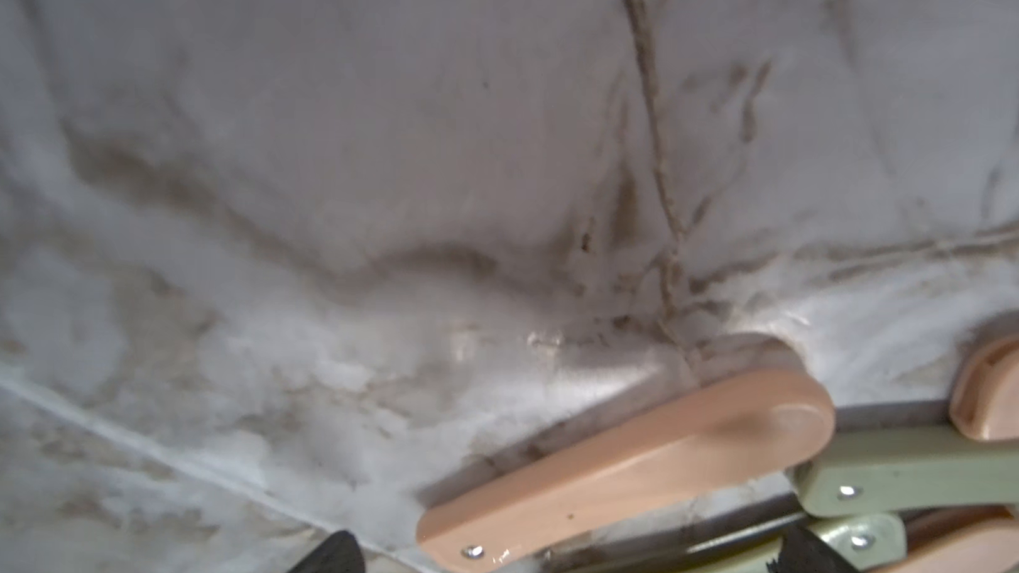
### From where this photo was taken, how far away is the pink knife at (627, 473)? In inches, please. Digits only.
3.6

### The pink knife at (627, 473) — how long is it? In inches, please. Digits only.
3.9

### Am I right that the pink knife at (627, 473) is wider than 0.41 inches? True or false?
True

